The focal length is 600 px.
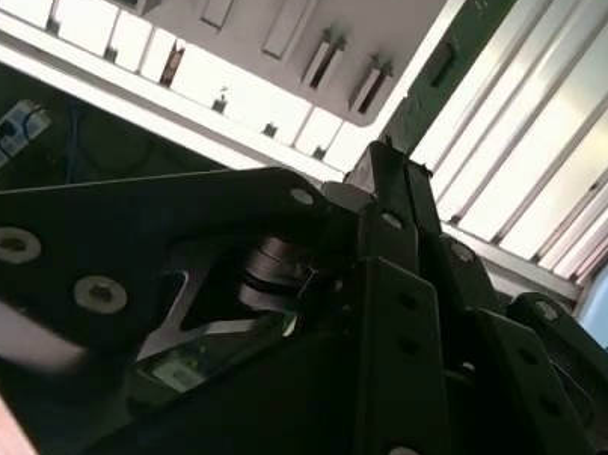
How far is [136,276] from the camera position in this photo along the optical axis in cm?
8.1

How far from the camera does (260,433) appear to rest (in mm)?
69

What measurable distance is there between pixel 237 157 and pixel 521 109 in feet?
0.684

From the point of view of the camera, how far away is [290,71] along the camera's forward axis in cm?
40.1

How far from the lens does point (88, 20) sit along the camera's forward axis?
1.322 feet

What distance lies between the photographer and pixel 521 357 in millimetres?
92

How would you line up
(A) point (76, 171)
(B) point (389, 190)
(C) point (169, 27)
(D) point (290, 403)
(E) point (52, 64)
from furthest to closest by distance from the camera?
(A) point (76, 171) → (E) point (52, 64) → (C) point (169, 27) → (B) point (389, 190) → (D) point (290, 403)

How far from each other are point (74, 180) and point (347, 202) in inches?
54.65

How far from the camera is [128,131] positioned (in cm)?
134.1

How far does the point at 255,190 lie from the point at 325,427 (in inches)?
1.98

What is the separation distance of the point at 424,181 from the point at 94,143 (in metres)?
1.314

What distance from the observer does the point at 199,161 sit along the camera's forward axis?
4.476 feet

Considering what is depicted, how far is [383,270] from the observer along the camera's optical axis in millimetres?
98

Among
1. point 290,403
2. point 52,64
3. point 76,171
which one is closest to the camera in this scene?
point 290,403

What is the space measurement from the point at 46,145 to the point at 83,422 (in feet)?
4.661

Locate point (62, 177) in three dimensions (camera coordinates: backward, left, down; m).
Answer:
(-1.407, 0.548, -0.116)

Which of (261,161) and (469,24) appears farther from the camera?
(261,161)

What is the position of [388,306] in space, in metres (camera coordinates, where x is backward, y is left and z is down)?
(-0.090, -0.013, 0.012)

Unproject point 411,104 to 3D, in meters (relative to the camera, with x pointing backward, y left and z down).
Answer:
(-0.171, -0.031, -0.036)

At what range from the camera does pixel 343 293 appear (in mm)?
101

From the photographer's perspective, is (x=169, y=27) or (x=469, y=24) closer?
(x=469, y=24)

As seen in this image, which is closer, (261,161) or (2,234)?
(2,234)

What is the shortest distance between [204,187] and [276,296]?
2.5 centimetres
